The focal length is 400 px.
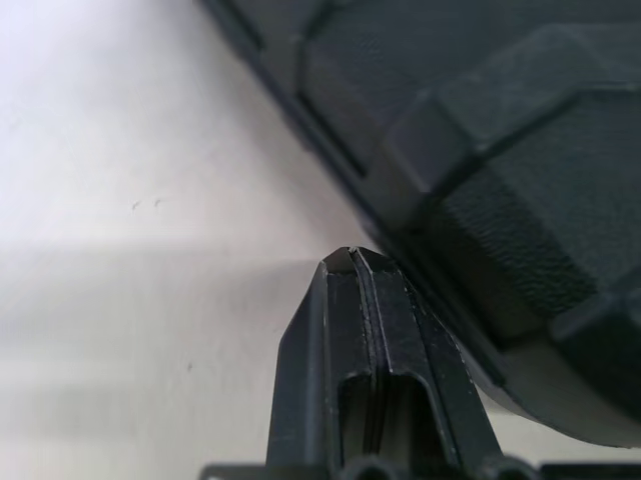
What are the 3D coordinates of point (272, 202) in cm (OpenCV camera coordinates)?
(-1.3, -1.0, 11.0)

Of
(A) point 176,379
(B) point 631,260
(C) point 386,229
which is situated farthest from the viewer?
(A) point 176,379

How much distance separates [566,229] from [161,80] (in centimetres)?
11.4

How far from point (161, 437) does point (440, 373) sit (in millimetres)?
78

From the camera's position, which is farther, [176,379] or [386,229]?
[176,379]

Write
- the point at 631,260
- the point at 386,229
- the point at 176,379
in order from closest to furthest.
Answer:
the point at 631,260, the point at 386,229, the point at 176,379

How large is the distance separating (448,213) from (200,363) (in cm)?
7.7

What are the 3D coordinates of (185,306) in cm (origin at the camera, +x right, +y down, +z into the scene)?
(-3.6, 1.8, 10.6)

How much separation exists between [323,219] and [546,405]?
66 mm

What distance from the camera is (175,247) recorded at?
0.109 meters

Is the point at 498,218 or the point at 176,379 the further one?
the point at 176,379

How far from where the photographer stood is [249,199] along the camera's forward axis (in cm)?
11.1

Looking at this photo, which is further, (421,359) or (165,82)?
(165,82)

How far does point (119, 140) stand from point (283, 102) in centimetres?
5.2

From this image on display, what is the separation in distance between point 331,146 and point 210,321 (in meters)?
0.056

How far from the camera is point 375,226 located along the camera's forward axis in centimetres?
8.7

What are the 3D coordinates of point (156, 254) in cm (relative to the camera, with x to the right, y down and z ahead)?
(-4.5, 0.4, 10.9)

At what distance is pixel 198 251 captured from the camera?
0.109 meters

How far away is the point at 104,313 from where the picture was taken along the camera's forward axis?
106mm

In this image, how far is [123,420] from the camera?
10.2 cm

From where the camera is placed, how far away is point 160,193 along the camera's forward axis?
11.2cm

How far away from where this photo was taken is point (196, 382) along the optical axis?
103 mm

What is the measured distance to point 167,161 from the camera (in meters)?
0.114
